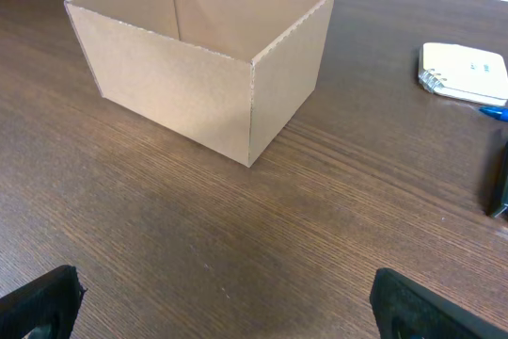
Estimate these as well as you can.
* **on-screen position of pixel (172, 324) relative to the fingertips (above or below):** Below.
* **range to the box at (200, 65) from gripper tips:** 16 cm.
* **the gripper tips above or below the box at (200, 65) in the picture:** Below.
